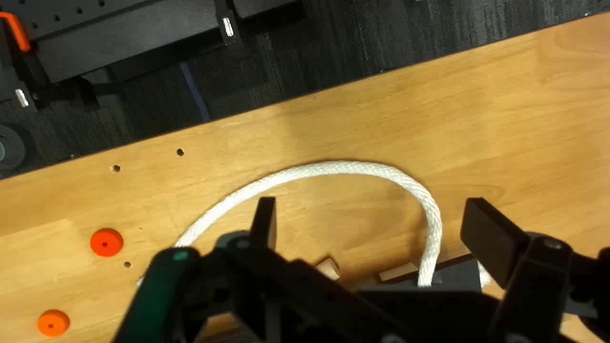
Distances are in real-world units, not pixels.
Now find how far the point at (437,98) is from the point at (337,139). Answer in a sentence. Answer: The estimated distance from the point at (437,98) to the point at (337,139) is 13.5 cm.
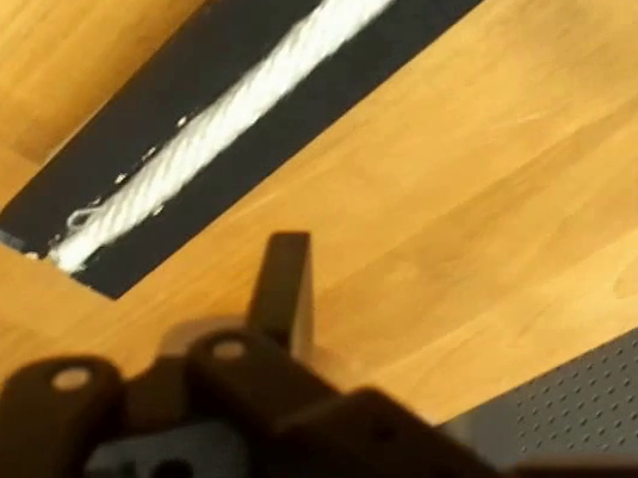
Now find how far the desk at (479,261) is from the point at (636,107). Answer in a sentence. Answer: The estimated distance from the desk at (479,261) to the point at (636,107) is 12.6 cm.
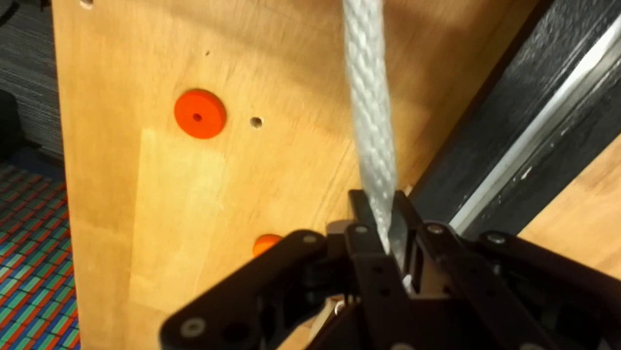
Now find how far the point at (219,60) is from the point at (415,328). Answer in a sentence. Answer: The estimated distance from the point at (219,60) to the point at (415,328) is 22.3 cm.
